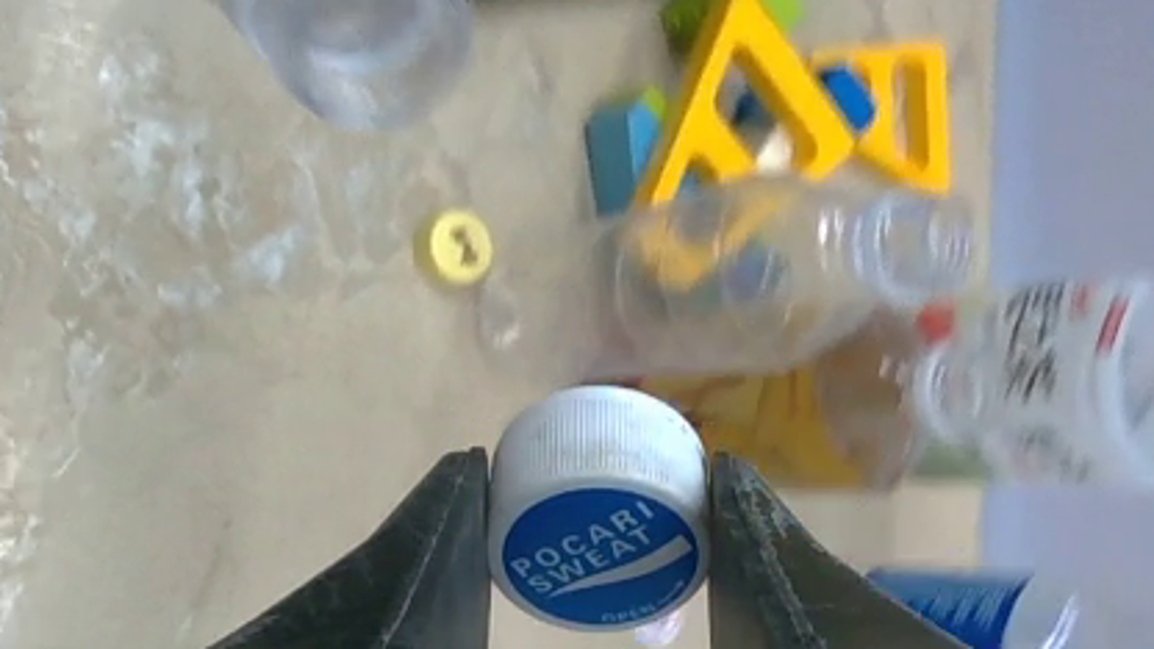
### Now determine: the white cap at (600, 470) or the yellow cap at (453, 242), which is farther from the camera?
the yellow cap

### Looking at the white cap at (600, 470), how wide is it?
1.0 inches

